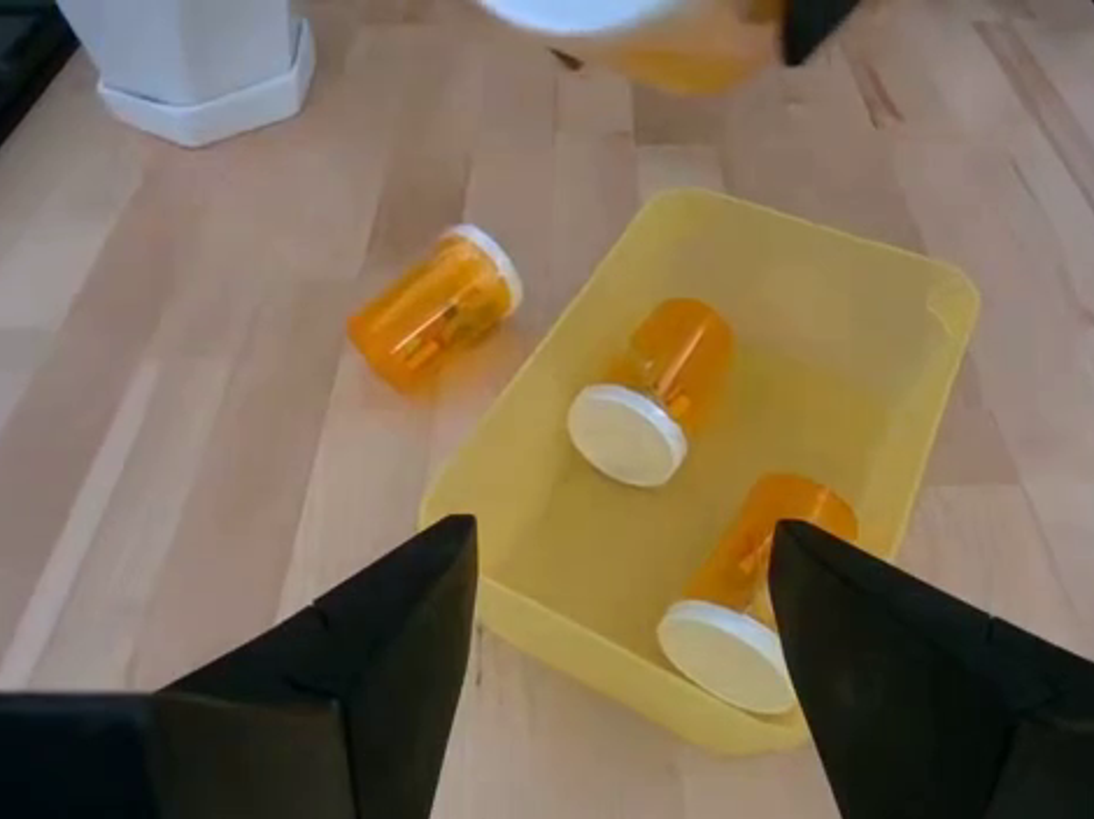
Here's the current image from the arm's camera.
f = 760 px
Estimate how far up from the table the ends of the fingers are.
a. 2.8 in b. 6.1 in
b
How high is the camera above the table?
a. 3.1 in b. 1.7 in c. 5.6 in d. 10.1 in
d
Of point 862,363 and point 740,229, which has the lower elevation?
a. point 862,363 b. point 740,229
a
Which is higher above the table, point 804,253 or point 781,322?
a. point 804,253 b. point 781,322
a
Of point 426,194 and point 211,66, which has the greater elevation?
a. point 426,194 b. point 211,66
b
